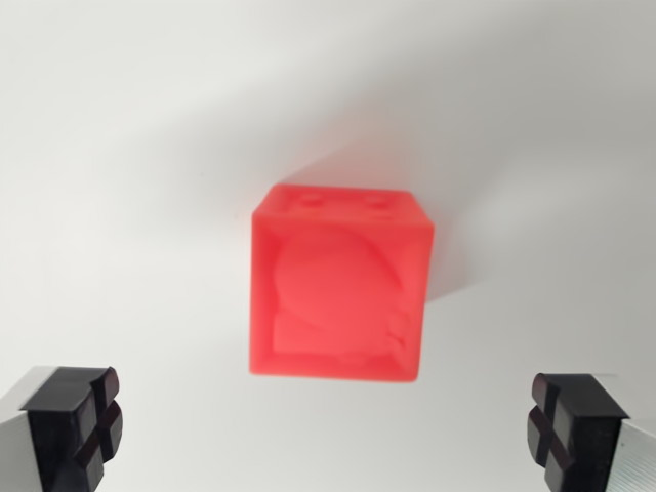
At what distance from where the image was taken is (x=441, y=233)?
7.95 inches

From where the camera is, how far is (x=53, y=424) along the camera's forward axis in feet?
0.288

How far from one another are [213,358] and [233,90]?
0.109 metres

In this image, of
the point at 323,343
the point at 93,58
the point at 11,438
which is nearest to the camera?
the point at 11,438

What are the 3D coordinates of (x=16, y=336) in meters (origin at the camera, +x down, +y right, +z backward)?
(0.037, -0.132, -0.216)

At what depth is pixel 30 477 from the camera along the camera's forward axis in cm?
8.7

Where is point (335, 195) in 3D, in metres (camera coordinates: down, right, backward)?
(-0.019, 0.000, -0.184)

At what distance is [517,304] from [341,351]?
3.39 inches

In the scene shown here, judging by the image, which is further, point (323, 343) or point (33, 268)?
point (33, 268)

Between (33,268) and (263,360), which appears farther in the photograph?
(33,268)

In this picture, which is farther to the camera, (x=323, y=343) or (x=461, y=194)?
(x=461, y=194)

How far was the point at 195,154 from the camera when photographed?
0.635 ft

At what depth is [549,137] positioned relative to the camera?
0.626ft

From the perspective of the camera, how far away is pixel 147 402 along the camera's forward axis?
22.5 centimetres

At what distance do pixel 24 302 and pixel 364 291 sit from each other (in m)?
0.146

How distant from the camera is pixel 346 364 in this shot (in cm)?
16.5

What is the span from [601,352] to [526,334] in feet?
0.107

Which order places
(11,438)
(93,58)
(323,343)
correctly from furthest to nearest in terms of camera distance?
(93,58), (323,343), (11,438)

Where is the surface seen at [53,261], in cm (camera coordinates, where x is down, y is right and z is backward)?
(0.6, -11.1, -20.6)

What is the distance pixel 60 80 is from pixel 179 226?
0.065 m

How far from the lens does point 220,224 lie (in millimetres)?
202

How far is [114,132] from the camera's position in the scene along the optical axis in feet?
0.627

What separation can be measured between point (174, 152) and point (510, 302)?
0.144 meters
